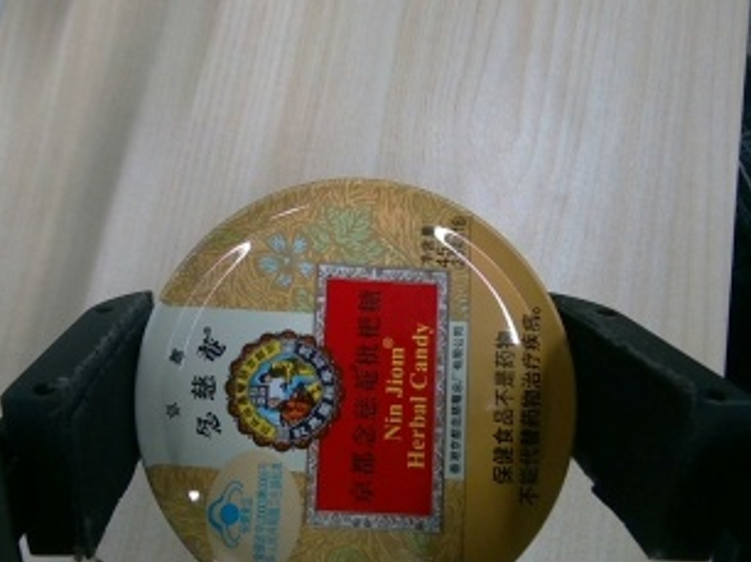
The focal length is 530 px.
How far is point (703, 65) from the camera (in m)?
0.160
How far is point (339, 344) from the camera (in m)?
0.082
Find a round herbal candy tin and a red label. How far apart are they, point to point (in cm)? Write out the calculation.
Round herbal candy tin: at (354, 374), depth ≈ 8.1 cm
Red label: at (376, 465), depth ≈ 8.0 cm
Gap in the image plane ≈ 1.4 cm
Depth gap = 8.1 − 8.0 = 0.1 cm
Total distance = √(gap in the image plane² + depth gap²) = √(1.4² + 0.1²) = 1.4 cm
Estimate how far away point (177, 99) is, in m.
0.153
